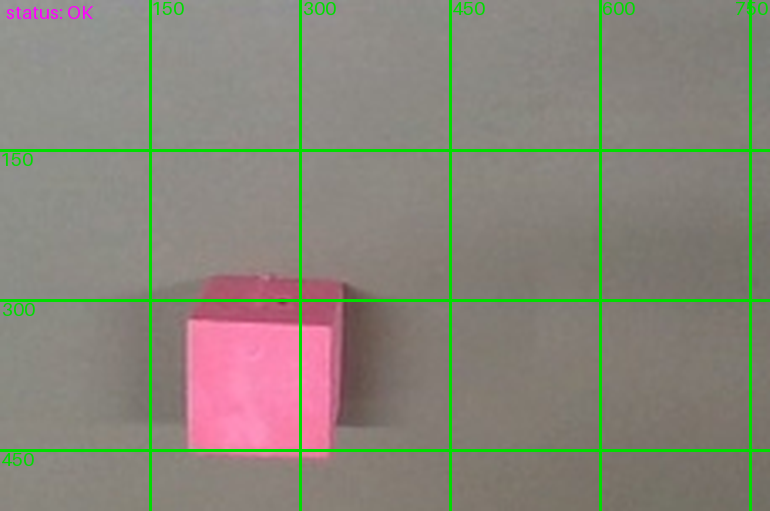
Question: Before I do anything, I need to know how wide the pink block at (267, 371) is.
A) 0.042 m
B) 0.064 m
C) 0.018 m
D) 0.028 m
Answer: B) 0.064 m

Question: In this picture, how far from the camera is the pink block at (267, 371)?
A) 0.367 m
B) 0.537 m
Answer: B) 0.537 m

